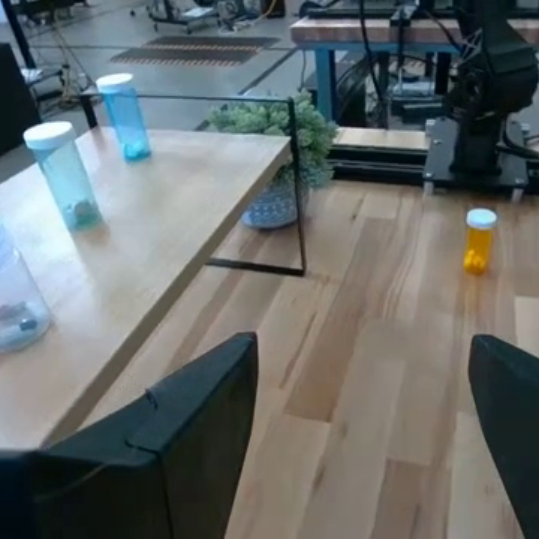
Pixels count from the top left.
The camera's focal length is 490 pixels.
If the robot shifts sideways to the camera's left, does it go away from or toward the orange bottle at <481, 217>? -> away from
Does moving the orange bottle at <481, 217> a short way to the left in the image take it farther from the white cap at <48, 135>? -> no
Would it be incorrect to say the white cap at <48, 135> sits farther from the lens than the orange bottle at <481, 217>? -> yes
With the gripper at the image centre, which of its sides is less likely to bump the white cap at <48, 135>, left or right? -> right
